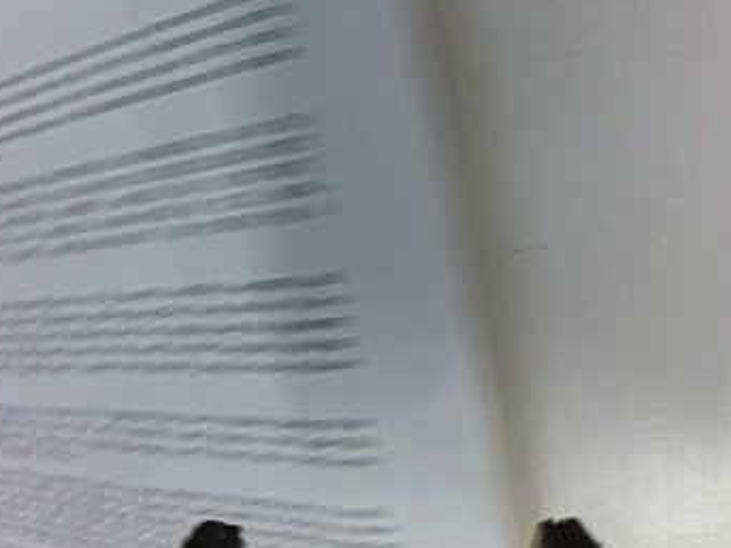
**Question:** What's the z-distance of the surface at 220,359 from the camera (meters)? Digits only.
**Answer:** 0.152

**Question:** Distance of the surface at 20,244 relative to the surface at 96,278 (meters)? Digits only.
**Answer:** 0.025

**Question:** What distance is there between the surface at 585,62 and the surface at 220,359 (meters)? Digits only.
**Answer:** 0.093

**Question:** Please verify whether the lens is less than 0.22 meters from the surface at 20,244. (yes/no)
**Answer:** Yes

